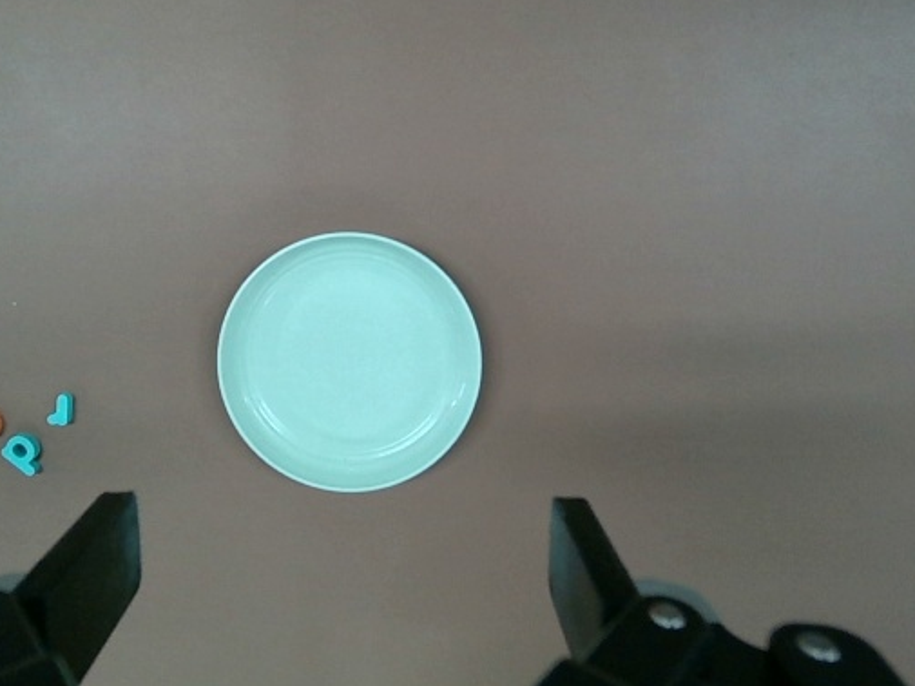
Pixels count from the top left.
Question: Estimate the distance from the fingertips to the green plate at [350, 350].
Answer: roughly 38.3 cm

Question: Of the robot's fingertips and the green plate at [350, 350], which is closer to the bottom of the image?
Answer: the robot's fingertips

